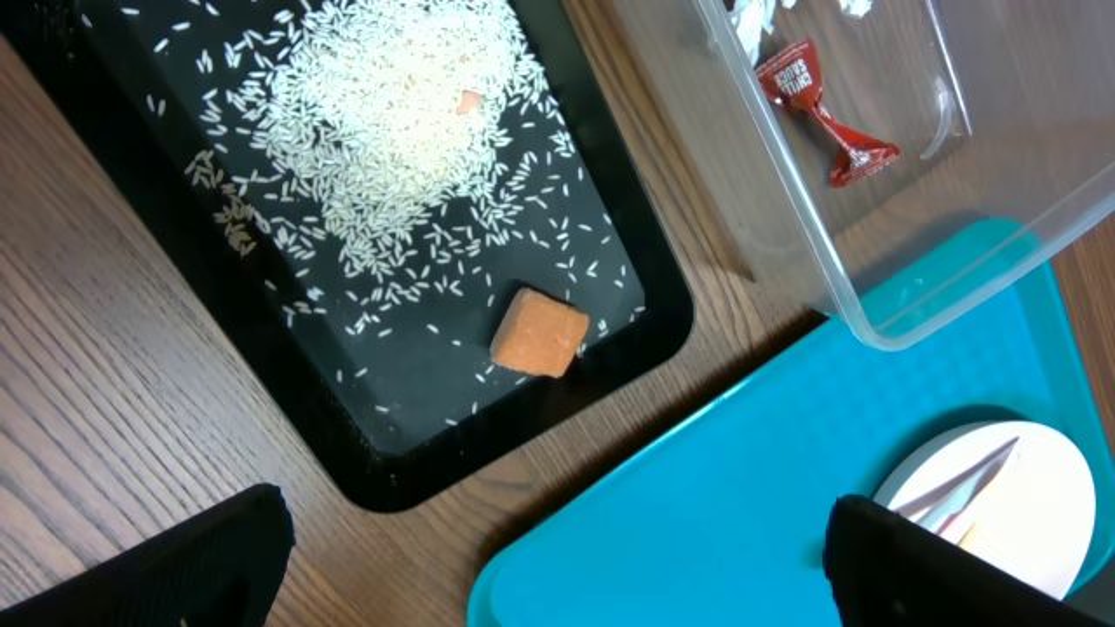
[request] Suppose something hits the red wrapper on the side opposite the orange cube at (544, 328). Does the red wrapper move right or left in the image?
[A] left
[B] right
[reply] A
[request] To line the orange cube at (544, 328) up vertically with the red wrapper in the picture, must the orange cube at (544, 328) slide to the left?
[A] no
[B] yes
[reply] A
